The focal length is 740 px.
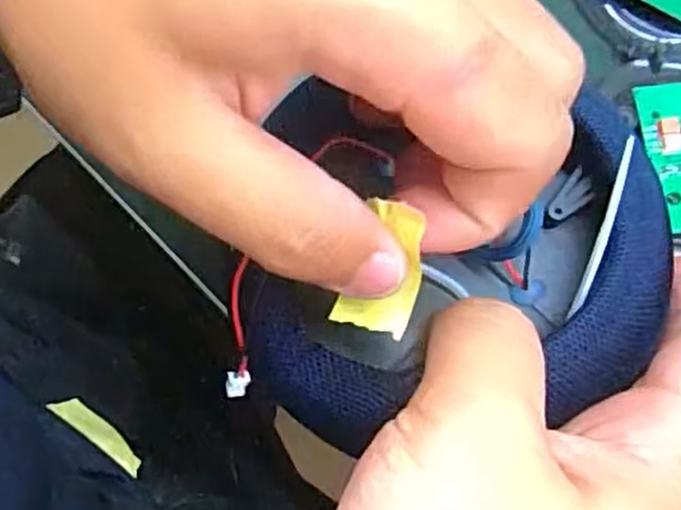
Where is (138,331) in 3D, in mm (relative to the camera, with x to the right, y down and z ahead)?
(-119, 44, 430)

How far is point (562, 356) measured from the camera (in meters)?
0.187

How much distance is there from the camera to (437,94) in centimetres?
13.6

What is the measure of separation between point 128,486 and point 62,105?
0.298 m

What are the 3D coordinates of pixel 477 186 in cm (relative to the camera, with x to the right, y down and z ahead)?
(2.8, -1.4, 15.3)

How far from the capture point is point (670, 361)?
0.582ft

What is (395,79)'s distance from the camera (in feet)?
0.440

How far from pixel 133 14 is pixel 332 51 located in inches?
1.43

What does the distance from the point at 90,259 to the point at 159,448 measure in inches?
4.62

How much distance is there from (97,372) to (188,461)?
2.83 inches

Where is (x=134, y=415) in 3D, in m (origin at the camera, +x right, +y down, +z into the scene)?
(-0.116, 0.089, 0.412)

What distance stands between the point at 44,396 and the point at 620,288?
317 mm

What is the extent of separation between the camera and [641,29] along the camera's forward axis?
31.4 centimetres

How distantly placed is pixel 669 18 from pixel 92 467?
349 mm

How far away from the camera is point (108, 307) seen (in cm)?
42.8

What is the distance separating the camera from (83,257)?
0.432 metres

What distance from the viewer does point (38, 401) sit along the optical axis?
0.394 metres

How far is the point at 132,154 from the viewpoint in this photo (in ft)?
0.466
